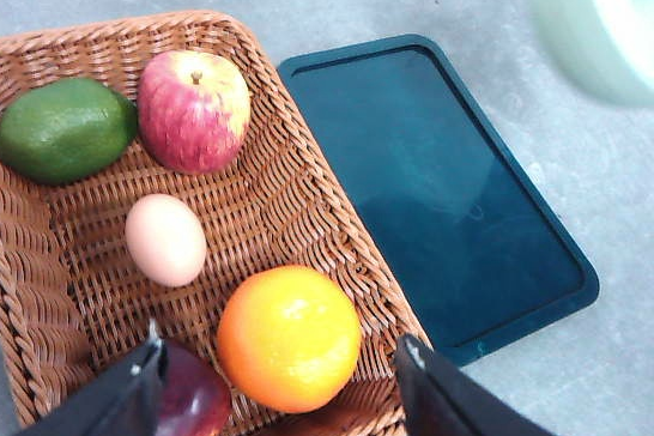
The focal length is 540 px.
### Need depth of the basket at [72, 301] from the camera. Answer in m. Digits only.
0.317

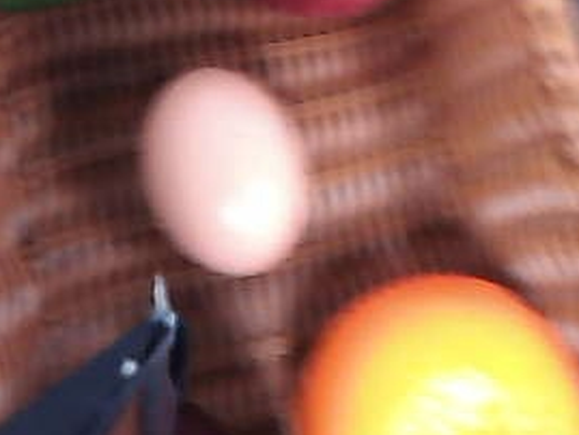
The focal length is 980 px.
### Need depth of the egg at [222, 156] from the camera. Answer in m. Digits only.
0.265

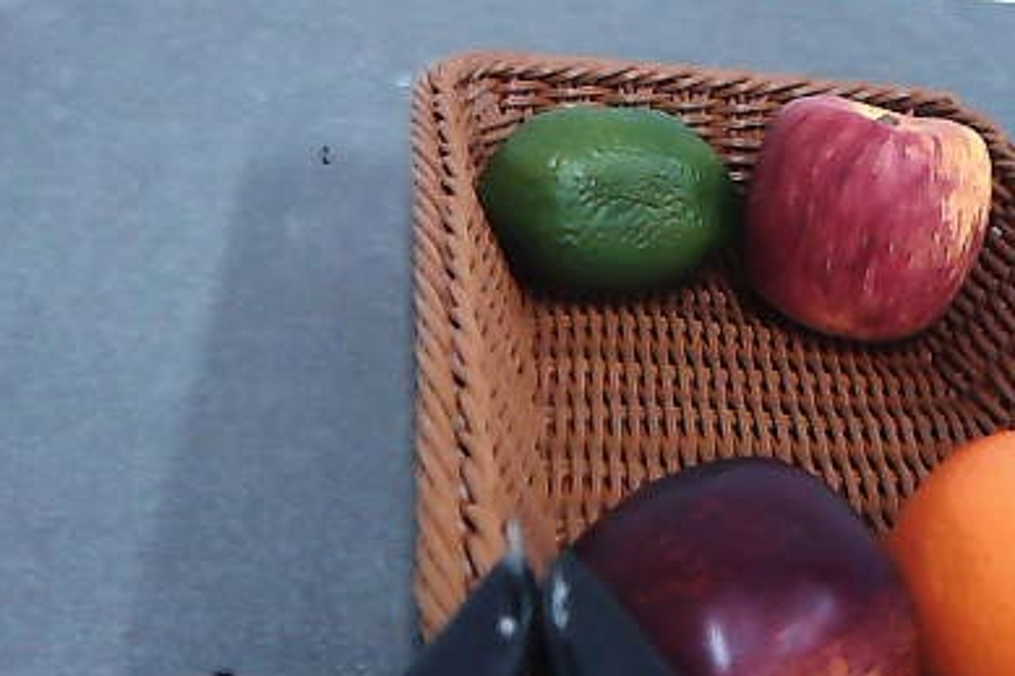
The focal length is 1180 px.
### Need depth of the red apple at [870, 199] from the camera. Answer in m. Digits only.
0.334

